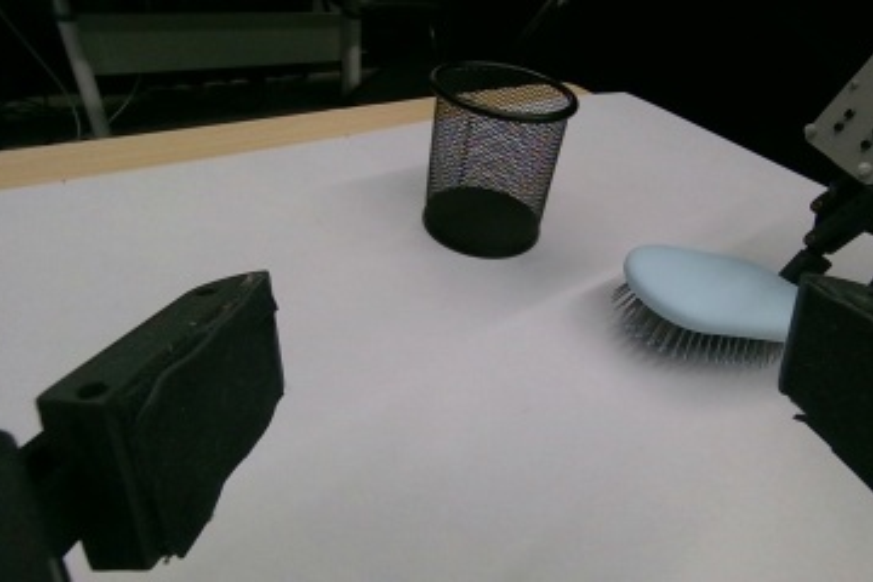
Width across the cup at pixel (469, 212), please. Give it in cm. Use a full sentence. The breadth of the cup at pixel (469, 212) is about 7.7cm.
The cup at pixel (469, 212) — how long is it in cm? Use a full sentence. The length of the cup at pixel (469, 212) is about 12.9cm.
